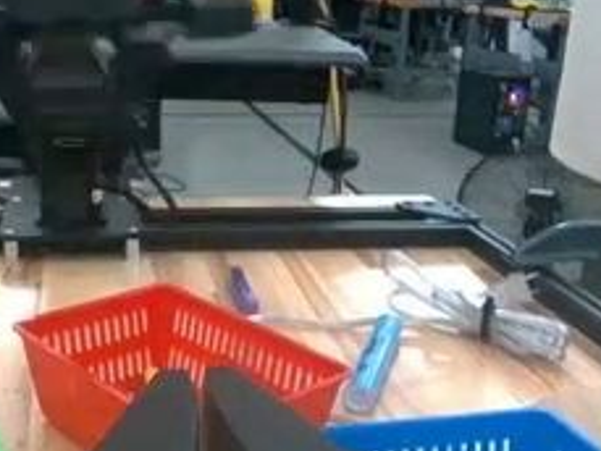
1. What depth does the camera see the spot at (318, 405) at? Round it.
About 0.41 meters
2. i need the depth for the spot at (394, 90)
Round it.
About 5.95 meters
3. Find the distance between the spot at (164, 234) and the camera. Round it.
About 0.76 meters
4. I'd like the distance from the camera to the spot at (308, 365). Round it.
About 0.45 meters
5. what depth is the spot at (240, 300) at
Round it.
About 0.66 meters
